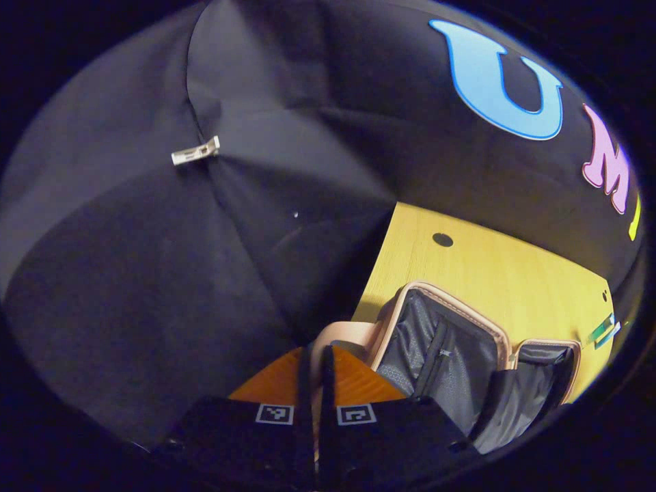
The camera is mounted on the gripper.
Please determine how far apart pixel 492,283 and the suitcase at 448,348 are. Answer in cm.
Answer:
35.4 centimeters
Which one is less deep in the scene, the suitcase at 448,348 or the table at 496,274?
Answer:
the suitcase
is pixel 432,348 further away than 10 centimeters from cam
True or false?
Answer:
true
